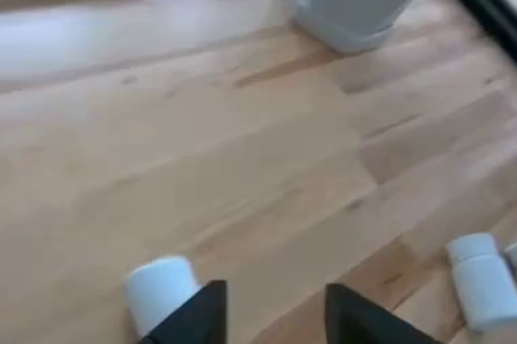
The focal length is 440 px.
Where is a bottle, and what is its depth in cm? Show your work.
Position in the image: (487, 293)
Endpoints: (468, 236), (498, 325)
Span in pixels = √((498 − 468)² + (325 − 236)²) = 94 px
Actual span ≈ 7.2 cm
Distance from the camera = focal length × actual span / span in pixels = 440 × 7.2 / 94 = 33.7 cm
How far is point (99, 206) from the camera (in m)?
0.281
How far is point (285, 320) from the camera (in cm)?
29.4
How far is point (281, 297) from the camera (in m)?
0.301
